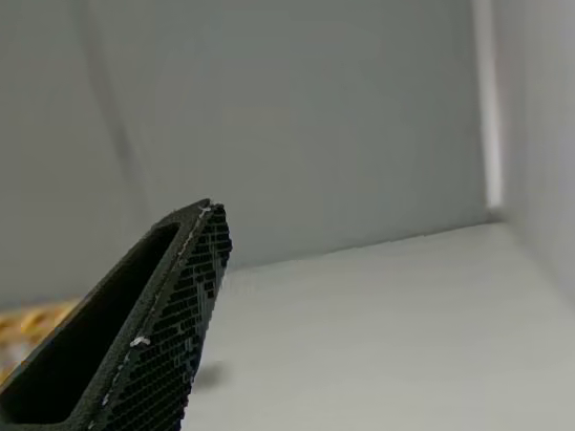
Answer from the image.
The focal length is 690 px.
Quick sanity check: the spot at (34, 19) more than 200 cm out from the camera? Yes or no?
no
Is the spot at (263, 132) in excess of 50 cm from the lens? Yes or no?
yes
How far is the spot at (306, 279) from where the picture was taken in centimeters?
roughly 78 cm
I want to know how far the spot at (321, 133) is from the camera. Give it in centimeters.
roughly 77 cm
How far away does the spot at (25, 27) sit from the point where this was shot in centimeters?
roughly 72 cm
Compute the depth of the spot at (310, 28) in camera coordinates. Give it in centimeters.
roughly 73 cm
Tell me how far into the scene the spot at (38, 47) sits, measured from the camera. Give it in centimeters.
roughly 73 cm
